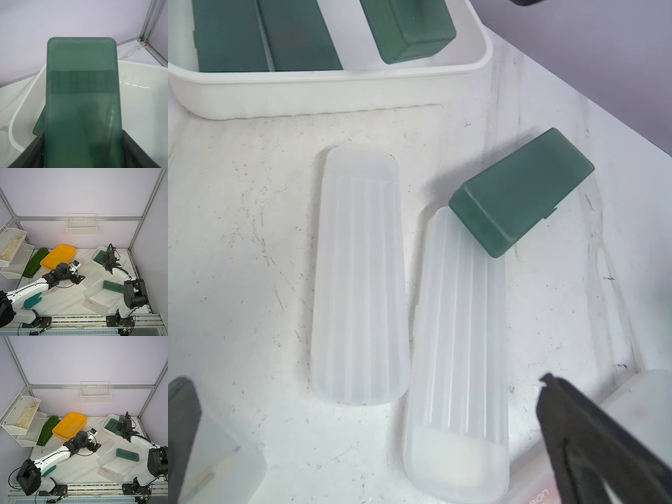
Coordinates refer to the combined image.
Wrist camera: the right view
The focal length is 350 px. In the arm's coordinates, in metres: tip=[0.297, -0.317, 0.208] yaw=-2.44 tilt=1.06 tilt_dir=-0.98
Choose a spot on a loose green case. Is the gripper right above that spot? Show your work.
Loose green case: at (521, 189)
Spot straight below the gripper: (325, 427)
Error right in the image ≈ 0.175 m
Error up in the image ≈ 0.187 m
Image right, in the arm's axes = (cos(yaw), sin(yaw)) = (cos(-2.44), sin(-2.44)) = (-0.764, -0.645)
Image up, in the arm's axes = (-sin(yaw), cos(yaw)) = (0.645, -0.764)
Move = error right × image right + error up × image up = 0.175 × (-0.764, -0.645) + 0.187 × (0.645, -0.764) = (-0.013, -0.256) m
New position = tip + move = (0.297, -0.317) + (-0.013, -0.256) = (0.284, -0.573) m
Distance to move = √((-0.013)² + (-0.256)²) = 0.256 m
Lined up (within 0.02 m)? 0.256 ≥ 0.02, so no
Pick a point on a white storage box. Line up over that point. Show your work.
White storage box: at (316, 85)
Spot straight below the gripper: (325, 427)
Error right in the image ≈ -0.034 m
Error up in the image ≈ 0.265 m
Image right, in the arm's axes = (cos(yaw), sin(yaw)) = (cos(-2.44), sin(-2.44)) = (-0.764, -0.645)
Image up, in the arm's axes = (-sin(yaw), cos(yaw)) = (0.645, -0.764)
Move = error right × image right + error up × image up = -0.034 × (-0.764, -0.645) + 0.265 × (0.645, -0.764) = (0.197, -0.181) m
New position = tip + move = (0.297, -0.317) + (0.197, -0.181) = (0.494, -0.498) m
Distance to move = √(0.197² + (-0.181)²) = 0.268 m
Lined up before the move (within 0.02 m)? 0.268 ≥ 0.02, so no
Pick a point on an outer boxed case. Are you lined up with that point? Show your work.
Outer boxed case: at (222, 21)
Spot straight below the gripper: (325, 427)
Error right in the image ≈ -0.144 m
Error up in the image ≈ 0.355 m
Image right, in the arm's axes = (cos(yaw), sin(yaw)) = (cos(-2.44), sin(-2.44)) = (-0.764, -0.645)
Image up, in the arm's axes = (-sin(yaw), cos(yaw)) = (0.645, -0.764)
Move = error right × image right + error up × image up = -0.144 × (-0.764, -0.645) + 0.355 × (0.645, -0.764) = (0.339, -0.178) m
New position = tip + move = (0.297, -0.317) + (0.339, -0.178) = (0.636, -0.495) m
Distance to move = √(0.339² + (-0.178)²) = 0.383 m
Lined up (within 0.02 m)? 0.383 ≥ 0.02, so no
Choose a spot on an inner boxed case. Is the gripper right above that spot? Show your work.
Inner boxed case: at (295, 21)
Spot straight below the gripper: (325, 427)
Error right in the image ≈ -0.067 m
Error up in the image ≈ 0.378 m
Image right, in the arm's axes = (cos(yaw), sin(yaw)) = (cos(-2.44), sin(-2.44)) = (-0.764, -0.645)
Image up, in the arm's axes = (-sin(yaw), cos(yaw)) = (0.645, -0.764)
Move = error right × image right + error up × image up = -0.067 × (-0.764, -0.645) + 0.378 × (0.645, -0.764) = (0.295, -0.246) m
New position = tip + move = (0.297, -0.317) + (0.295, -0.246) = (0.592, -0.563) m
Distance to move = √(0.295² + (-0.246)²) = 0.384 m
Lined up (within 0.02 m)? 0.384 ≥ 0.02, so no
